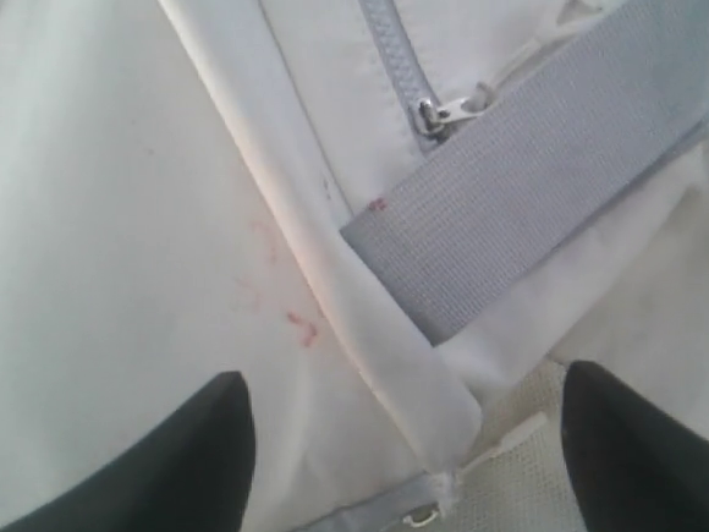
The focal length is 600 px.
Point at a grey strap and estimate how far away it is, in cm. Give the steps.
Pixel: (637, 91)
Edges: (514, 87), (601, 208)
Size in pixels = √((601 - 514)² + (208 - 87)²) = 149 px
Actual size ≈ 3.7 cm
Depth = focal length × actual size / size in pixels = 600 × 3.7 / 149 = 14.9 cm
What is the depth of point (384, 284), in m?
0.14
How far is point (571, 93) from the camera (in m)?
0.14
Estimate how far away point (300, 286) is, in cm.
13.3
